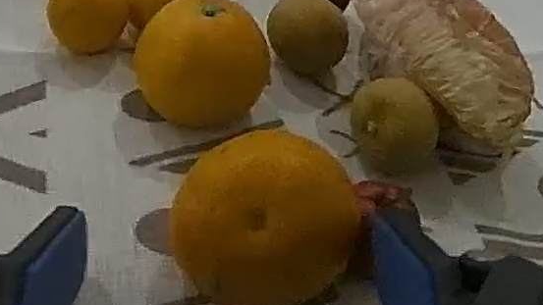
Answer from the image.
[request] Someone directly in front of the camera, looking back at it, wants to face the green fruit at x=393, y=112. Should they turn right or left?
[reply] left
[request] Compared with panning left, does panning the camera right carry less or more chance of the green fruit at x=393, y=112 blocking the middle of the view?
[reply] more
